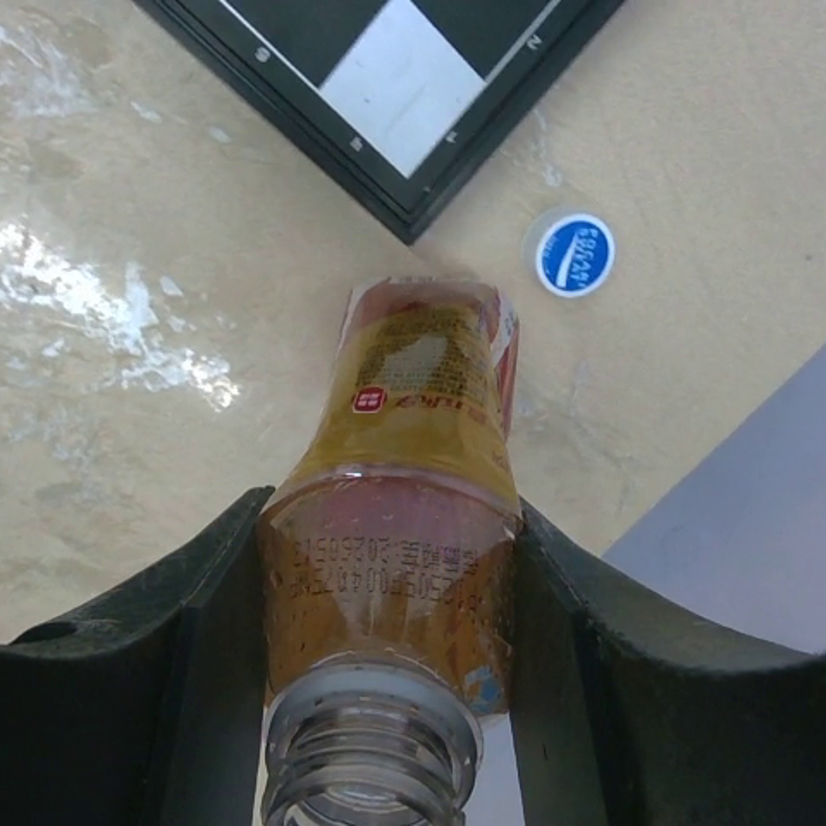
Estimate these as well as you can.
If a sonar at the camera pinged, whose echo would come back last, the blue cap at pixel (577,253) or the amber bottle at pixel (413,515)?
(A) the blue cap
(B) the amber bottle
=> (A)
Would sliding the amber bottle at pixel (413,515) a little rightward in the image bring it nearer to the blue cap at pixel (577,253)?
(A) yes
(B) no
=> (A)
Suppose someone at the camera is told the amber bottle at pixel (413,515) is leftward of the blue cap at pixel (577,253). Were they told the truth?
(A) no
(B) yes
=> (B)
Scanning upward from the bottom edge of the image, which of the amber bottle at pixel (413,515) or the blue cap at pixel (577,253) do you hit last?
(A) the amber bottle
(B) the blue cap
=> (B)
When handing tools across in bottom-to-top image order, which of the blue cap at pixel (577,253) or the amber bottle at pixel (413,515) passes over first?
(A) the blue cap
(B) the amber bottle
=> (B)
